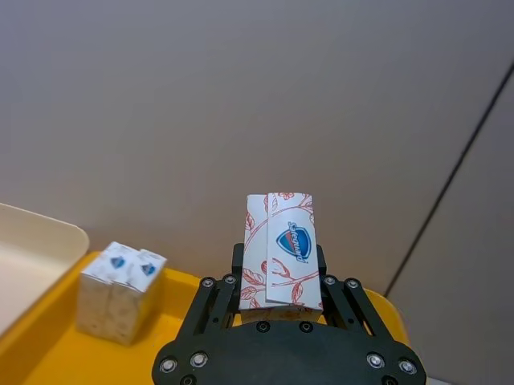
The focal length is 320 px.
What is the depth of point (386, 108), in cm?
30.1
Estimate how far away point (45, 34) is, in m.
0.326
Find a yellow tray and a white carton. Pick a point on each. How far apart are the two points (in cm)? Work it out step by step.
Yellow tray: pixel (43, 350), depth ~ 33.9 cm
White carton: pixel (109, 265), depth ~ 35.0 cm
Difference across the image ~ 11.3 cm
Depth difference = 35.0 - 33.9 = 1.1 cm
Straight-line distance = sqrt(difference across the image**2 + depth difference**2) = sqrt(11.3**2 + 1.1**2) = 11.4 cm
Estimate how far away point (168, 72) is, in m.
0.323
